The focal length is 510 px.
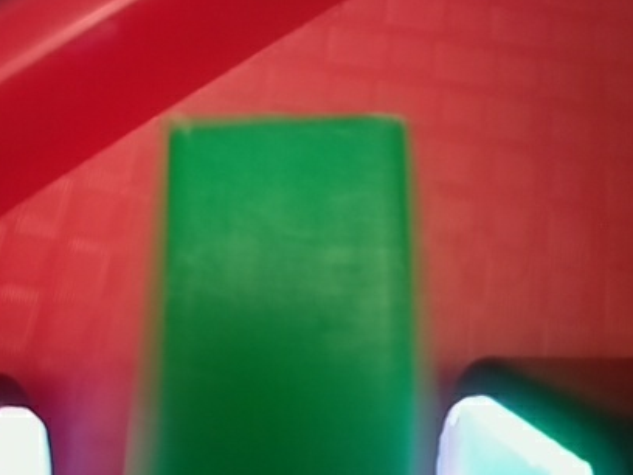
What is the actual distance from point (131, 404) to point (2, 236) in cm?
3.9

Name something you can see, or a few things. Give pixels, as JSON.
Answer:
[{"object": "green block", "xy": [281, 359]}]

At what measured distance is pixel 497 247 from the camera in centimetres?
9.5

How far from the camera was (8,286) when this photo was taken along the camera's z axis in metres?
0.084

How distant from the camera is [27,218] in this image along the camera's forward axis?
87 millimetres

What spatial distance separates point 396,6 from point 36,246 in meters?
0.084

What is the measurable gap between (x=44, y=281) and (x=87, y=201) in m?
0.017

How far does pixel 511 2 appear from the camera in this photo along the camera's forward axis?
0.106 meters

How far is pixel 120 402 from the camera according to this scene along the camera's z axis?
8.3 centimetres

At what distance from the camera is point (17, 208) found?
8.7 centimetres

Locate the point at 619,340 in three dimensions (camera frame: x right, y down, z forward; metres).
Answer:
(0.052, 0.018, 0.094)

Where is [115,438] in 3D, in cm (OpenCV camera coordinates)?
(-3.3, 3.4, 8.1)

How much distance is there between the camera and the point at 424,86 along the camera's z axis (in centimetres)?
10.1

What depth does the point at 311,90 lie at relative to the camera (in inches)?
3.86

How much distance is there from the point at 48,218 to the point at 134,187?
0.017 metres
